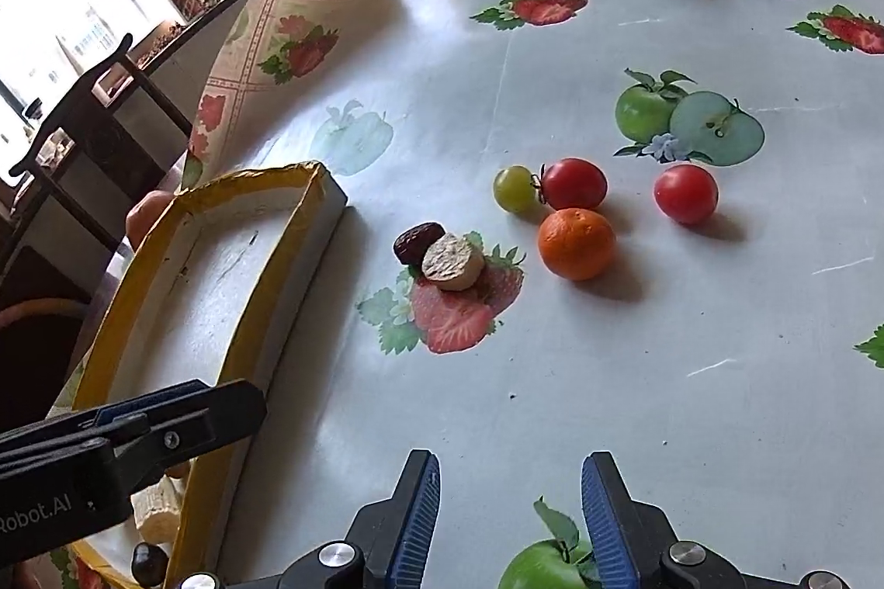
From this photo, how wide is the tangerine at (573, 239) in inches? I'd say 1.4 inches.
Of the tangerine at (573, 239) and the green grape at (514, 183), which is a longer way from the camera? Farther: the green grape
